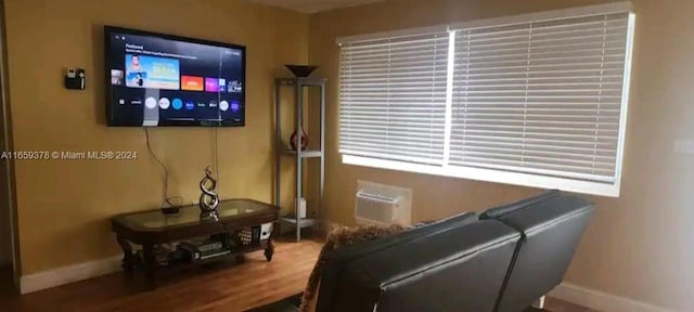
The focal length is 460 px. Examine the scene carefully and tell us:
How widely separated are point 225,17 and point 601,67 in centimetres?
294

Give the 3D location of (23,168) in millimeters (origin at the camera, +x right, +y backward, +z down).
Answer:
(-2143, -3020, 83)

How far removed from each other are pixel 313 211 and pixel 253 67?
5.27 feet

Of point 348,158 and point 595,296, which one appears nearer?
point 595,296

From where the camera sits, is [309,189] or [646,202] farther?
[309,189]

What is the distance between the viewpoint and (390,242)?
1436 millimetres

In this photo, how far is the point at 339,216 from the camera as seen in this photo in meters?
4.57

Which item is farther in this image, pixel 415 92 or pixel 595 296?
pixel 415 92

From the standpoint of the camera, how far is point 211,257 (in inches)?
136

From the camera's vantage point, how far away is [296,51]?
458 centimetres

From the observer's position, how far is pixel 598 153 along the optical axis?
2.93m

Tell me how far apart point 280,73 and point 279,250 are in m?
1.70

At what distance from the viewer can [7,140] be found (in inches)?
122

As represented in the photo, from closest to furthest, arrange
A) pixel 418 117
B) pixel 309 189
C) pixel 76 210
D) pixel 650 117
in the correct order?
pixel 650 117 → pixel 76 210 → pixel 418 117 → pixel 309 189

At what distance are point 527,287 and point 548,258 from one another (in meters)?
0.17

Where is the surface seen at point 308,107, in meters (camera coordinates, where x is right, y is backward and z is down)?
(-0.40, -4.75, -0.50)

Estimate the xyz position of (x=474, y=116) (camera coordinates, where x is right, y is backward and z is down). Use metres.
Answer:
(0.98, -3.49, -0.30)

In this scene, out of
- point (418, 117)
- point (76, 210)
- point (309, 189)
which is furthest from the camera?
point (309, 189)

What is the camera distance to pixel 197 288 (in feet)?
10.6

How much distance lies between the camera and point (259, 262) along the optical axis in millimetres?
3783

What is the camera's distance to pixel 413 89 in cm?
387

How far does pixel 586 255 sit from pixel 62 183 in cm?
363

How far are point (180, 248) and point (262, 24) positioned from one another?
2.14 meters
